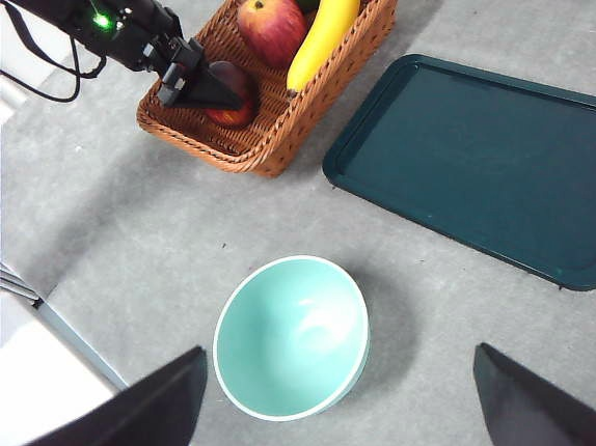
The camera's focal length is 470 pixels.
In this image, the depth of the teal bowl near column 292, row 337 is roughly 389mm.
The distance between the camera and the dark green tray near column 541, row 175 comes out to 379mm.
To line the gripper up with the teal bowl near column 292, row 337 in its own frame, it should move 41mm to the left and 139mm down.
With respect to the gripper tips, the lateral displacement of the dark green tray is 162mm to the right.
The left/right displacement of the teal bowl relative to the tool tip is 41mm to the left.
